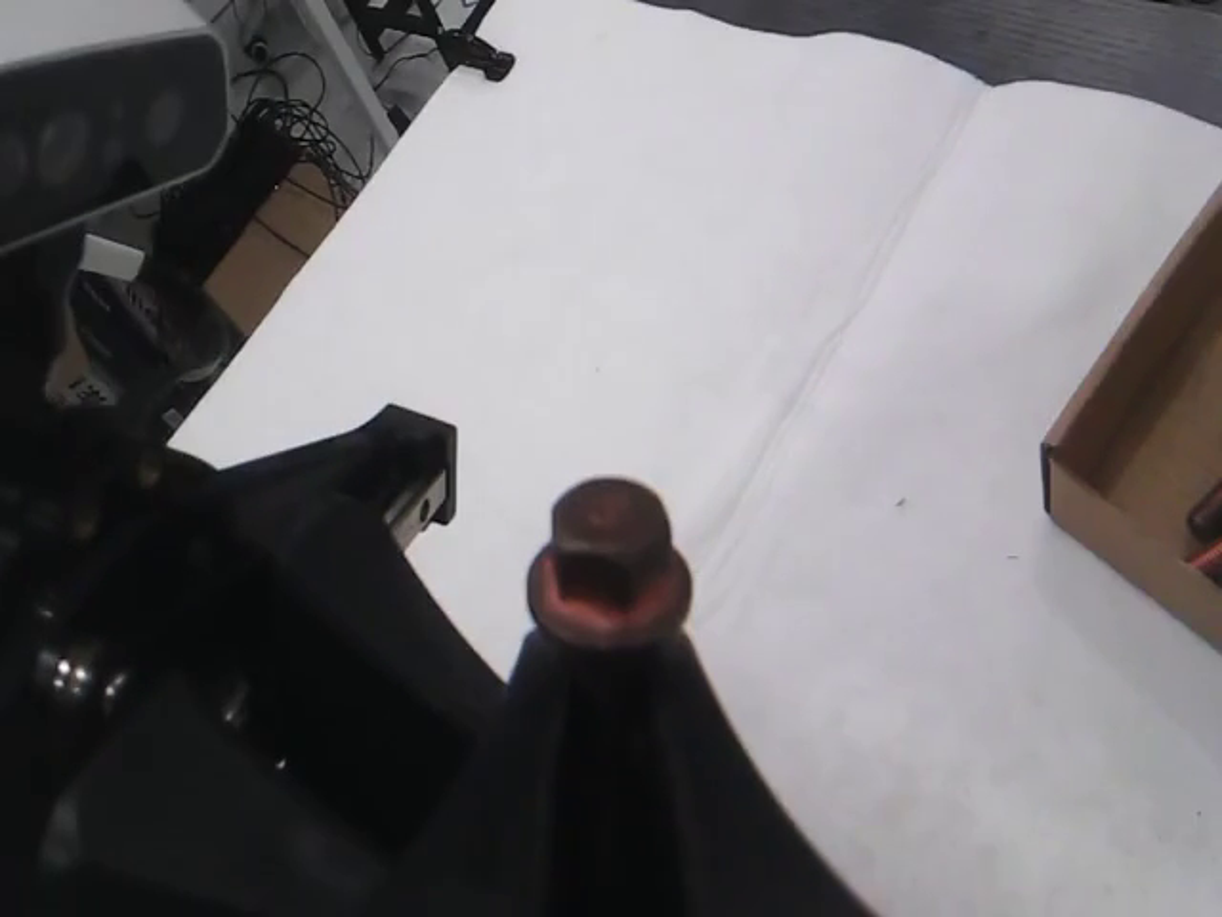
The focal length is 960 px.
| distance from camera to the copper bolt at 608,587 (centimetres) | 9.1 |
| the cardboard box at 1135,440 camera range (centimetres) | 38.0 |
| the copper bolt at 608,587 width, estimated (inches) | 0.6 |
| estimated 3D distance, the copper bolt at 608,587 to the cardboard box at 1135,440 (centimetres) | 35.5 |
